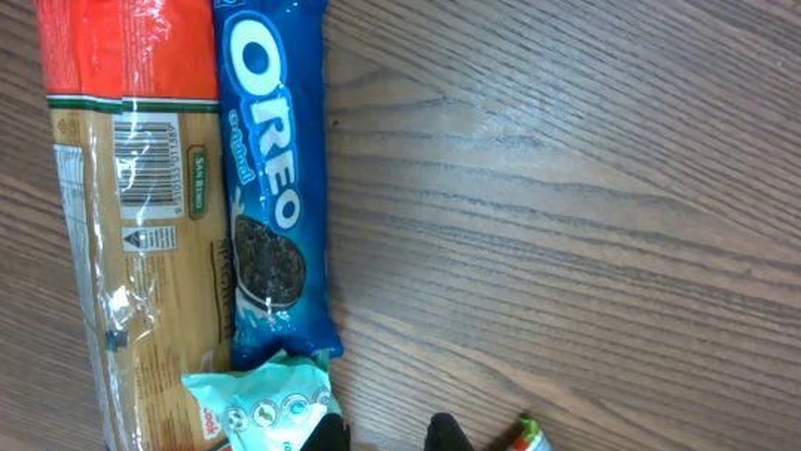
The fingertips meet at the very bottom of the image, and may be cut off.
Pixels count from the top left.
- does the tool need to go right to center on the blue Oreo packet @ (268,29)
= Nope
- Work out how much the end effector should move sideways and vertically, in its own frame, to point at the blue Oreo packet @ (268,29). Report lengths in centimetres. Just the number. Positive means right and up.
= (-4.5, 7.4)
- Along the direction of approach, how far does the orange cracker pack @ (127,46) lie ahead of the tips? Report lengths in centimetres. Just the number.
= 13.5
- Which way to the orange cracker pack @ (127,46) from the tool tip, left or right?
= left
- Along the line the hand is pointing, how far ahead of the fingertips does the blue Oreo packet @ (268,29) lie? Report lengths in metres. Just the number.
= 0.147
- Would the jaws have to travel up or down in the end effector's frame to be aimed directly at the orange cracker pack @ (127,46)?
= up
